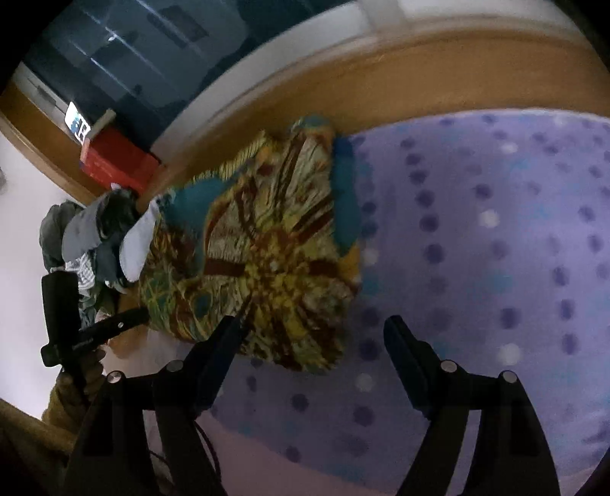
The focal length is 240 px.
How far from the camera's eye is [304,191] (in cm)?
17.1

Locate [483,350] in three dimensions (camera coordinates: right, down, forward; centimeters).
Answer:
(8.4, 4.4, 8.2)

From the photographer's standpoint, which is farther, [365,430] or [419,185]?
[419,185]

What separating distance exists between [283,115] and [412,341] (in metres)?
0.242

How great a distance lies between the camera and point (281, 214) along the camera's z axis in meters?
0.173

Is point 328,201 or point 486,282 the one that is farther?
point 328,201

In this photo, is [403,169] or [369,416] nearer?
[369,416]

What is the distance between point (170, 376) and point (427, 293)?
12.3 cm

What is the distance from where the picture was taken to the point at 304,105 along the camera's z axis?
0.669 feet

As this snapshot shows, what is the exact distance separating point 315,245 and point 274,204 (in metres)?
0.050

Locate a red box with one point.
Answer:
(117, 160)

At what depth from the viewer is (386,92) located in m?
0.169

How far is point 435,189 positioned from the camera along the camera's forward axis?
0.134 m

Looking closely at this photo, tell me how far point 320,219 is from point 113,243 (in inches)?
19.02

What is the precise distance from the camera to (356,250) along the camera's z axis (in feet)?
0.480

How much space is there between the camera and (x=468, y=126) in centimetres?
13.8

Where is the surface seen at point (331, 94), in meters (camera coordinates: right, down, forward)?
(0.022, -0.159, 0.188)

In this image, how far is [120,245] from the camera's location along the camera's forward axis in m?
0.383
